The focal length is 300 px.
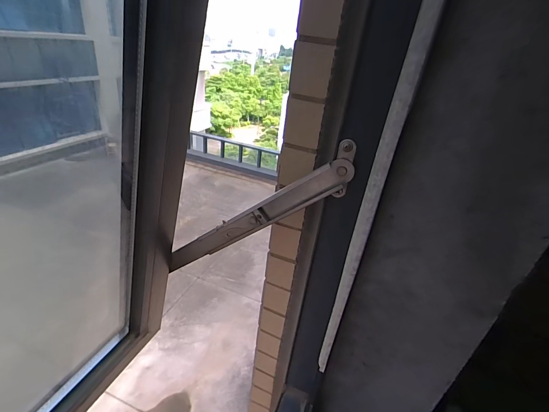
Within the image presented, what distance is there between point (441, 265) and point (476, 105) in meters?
0.152

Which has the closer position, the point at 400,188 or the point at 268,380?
the point at 400,188

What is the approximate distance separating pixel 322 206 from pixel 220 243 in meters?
0.138

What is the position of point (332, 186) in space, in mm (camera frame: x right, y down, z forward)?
(57, -19, 295)

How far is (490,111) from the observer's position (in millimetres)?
245

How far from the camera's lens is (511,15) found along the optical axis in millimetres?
222

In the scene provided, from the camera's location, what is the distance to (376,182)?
263mm

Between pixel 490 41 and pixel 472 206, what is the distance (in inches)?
5.38

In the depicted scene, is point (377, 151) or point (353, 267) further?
point (353, 267)

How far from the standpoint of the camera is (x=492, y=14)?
0.227 meters

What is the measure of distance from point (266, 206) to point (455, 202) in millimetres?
186

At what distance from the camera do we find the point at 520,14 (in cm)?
22.0

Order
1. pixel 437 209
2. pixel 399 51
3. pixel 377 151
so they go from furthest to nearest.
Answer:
pixel 437 209 → pixel 377 151 → pixel 399 51

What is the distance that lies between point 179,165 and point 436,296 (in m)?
0.312

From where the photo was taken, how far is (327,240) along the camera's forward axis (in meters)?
0.323

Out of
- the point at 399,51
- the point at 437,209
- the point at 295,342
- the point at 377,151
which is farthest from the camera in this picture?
the point at 295,342

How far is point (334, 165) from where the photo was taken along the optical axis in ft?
0.940

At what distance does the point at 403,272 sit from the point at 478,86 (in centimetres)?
18.9

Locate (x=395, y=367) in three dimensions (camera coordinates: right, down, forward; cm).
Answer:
(15.9, 21.1, 39.4)

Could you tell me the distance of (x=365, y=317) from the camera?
37.4 centimetres

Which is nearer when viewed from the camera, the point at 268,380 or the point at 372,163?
the point at 372,163

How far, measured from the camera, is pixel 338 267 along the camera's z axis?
1.060 ft

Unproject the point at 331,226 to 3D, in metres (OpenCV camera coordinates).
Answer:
(0.060, 0.022, 0.316)
